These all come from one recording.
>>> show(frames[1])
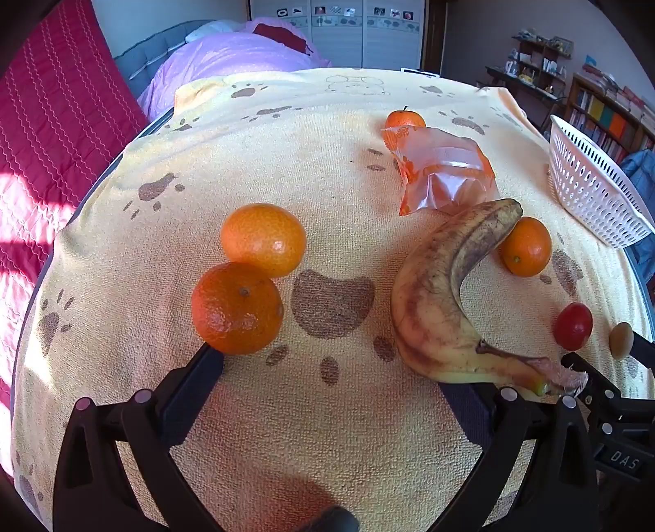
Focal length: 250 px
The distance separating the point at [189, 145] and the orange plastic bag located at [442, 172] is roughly 25.5 centimetres.
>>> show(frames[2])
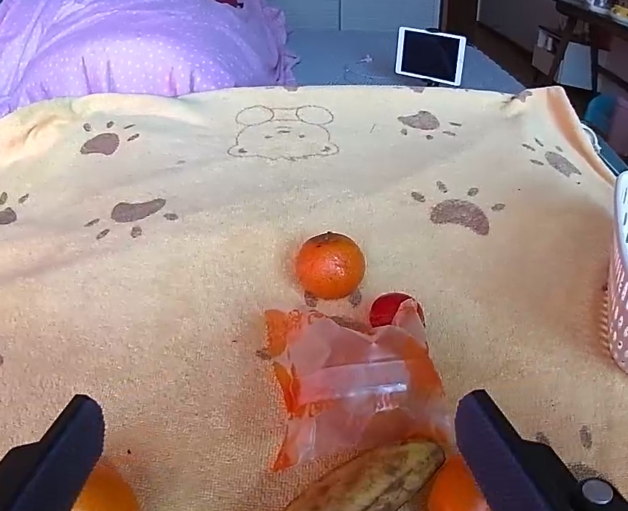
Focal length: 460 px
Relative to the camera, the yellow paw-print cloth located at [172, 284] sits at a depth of 27.2 centimetres.
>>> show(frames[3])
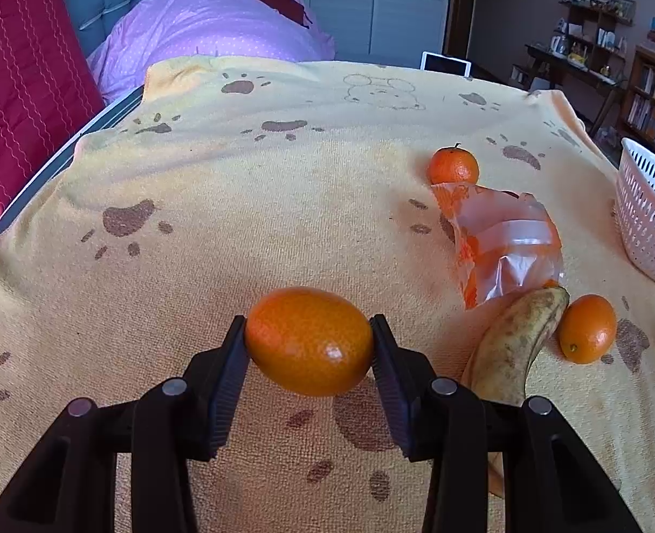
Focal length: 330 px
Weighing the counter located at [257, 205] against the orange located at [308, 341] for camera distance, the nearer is the orange.
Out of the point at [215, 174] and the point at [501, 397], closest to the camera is the point at [501, 397].
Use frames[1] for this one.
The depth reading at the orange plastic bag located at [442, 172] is 12.7 centimetres.
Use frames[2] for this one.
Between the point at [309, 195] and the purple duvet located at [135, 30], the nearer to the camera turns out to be the point at [309, 195].
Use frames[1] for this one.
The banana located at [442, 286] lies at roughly 9.2 centimetres from the camera.
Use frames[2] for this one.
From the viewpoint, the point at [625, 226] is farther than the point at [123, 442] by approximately 8.7 centimetres.
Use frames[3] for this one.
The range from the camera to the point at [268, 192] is 22.3 centimetres.
